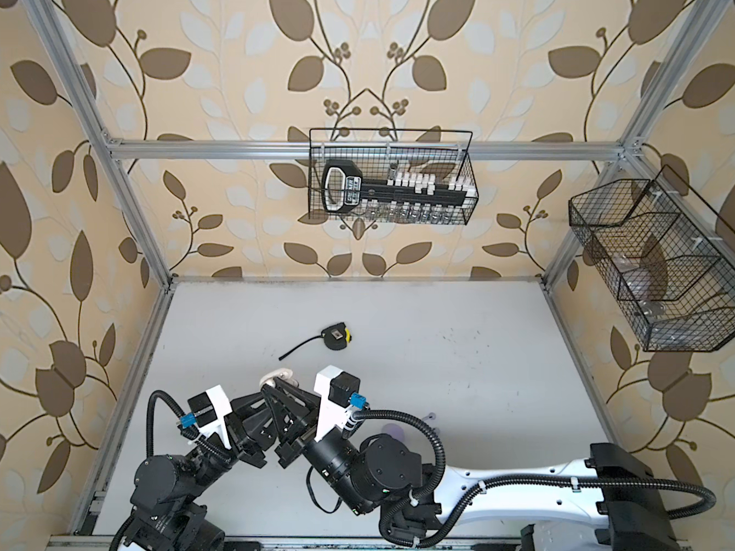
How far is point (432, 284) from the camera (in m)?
1.22
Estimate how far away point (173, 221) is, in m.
1.11
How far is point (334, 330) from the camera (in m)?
1.07
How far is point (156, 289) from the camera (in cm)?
126.0
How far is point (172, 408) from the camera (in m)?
0.53
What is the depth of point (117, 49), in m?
0.80
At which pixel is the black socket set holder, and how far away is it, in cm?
(407, 197), 84.4 cm
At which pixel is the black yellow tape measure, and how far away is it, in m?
(337, 336), 1.051 m
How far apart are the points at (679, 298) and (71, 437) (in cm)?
123.0
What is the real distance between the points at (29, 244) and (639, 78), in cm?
123.5
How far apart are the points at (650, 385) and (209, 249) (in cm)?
115.6
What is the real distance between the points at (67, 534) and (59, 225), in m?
0.64
